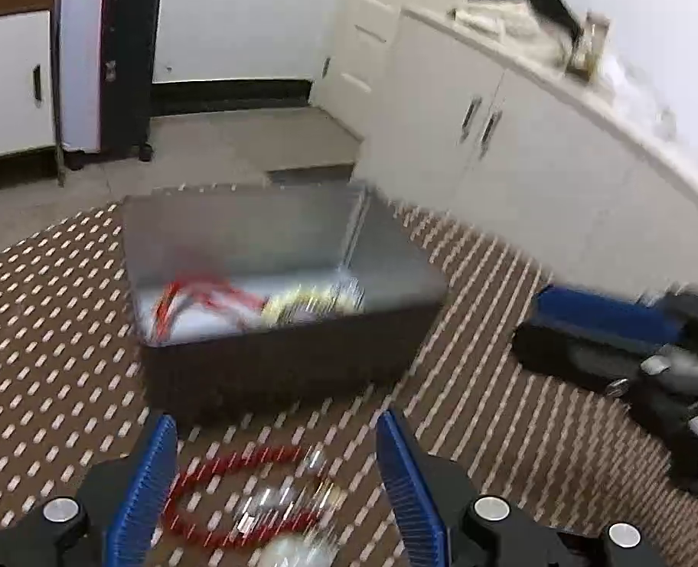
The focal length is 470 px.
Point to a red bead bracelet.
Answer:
(232,498)

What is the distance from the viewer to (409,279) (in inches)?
9.70

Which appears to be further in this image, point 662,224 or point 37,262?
point 662,224

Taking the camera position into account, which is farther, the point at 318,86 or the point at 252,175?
the point at 318,86

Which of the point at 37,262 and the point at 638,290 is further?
the point at 638,290

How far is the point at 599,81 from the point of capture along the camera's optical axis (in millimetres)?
1080

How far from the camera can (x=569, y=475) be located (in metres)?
0.241

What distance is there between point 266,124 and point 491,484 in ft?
6.874

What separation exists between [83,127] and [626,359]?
1.666 meters

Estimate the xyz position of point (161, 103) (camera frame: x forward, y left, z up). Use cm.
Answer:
(197.4, 84.7, 85.1)

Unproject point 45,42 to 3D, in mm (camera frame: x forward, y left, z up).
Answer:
(1025, 834, 712)

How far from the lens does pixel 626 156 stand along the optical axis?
0.811 m

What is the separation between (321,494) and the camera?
19.4 centimetres

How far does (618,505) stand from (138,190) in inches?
62.01

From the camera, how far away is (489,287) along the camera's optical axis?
13.76 inches

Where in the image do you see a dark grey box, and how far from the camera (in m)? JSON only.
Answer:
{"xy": [289, 356], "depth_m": 0.195}

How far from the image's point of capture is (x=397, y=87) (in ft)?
4.222

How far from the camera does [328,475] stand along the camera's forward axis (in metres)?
0.205

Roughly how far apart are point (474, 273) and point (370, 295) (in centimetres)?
11.4
